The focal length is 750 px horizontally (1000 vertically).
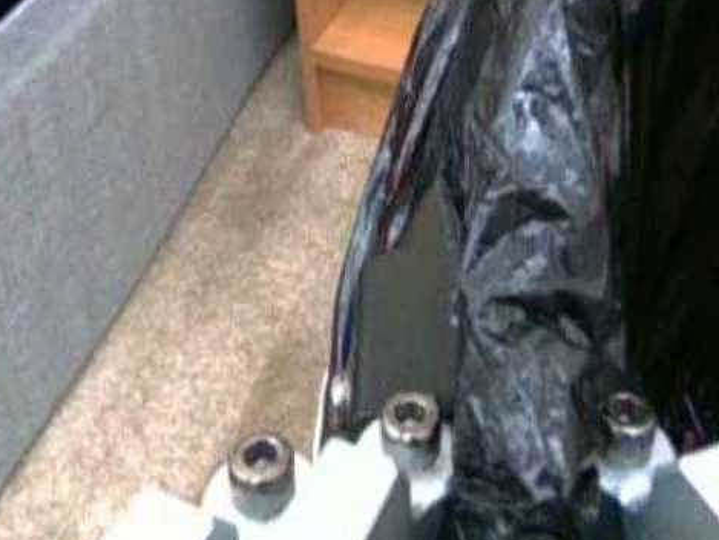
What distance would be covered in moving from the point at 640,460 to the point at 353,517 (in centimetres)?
3.7

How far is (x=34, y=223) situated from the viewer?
49.2 cm

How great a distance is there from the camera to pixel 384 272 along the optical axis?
11.9cm

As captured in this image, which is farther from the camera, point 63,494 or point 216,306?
point 216,306

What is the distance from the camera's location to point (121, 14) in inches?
21.42

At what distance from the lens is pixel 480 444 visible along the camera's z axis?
3.79 inches

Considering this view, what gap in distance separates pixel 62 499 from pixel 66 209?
0.144m

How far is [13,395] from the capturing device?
0.498m

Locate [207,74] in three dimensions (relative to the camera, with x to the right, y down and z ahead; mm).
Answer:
(-129, -128, 658)

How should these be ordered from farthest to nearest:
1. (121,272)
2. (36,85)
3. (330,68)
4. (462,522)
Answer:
1. (330,68)
2. (121,272)
3. (36,85)
4. (462,522)

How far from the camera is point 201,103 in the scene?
656 mm

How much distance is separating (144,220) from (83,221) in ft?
0.237

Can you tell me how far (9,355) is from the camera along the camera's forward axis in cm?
49.0

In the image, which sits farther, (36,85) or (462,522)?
(36,85)

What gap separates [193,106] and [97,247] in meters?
0.140

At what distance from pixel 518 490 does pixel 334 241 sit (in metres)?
0.551

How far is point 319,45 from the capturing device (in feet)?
2.252

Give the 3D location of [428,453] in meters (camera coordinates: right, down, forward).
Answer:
(0.009, 0.018, 0.098)

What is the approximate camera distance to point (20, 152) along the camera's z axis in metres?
0.473

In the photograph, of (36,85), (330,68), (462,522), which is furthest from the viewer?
(330,68)

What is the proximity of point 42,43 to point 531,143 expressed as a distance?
455mm

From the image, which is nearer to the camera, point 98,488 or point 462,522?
point 462,522

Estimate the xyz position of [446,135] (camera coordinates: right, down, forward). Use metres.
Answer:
(0.015, -0.016, 0.121)
